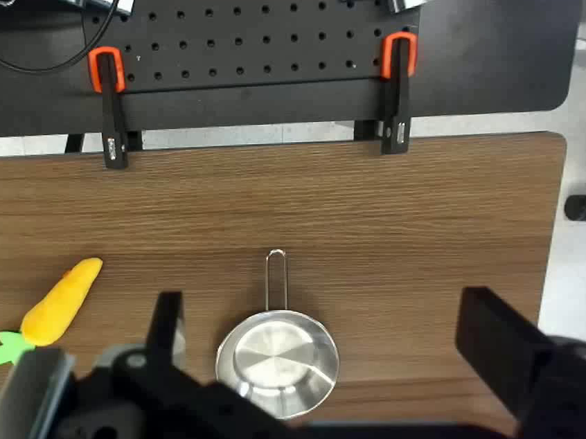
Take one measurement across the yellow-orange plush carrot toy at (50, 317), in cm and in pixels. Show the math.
True size ≈ 4.0 cm
Edges: (37, 303), (64, 333)
Size in pixels = √((64 − 37)² + (333 − 303)²) = 40 px
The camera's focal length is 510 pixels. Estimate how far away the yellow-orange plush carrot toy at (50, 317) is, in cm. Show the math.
Depth = focal length × true size / size in pixels = 510 × 4.0 / 40 = 51.0 cm
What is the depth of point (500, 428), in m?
0.625
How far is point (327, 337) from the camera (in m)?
0.555
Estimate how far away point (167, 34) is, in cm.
45.3
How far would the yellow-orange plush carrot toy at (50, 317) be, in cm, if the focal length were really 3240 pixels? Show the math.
Depth = focal length × true size / size in pixels = 3240 × 4.0 / 40 = 324.0 cm
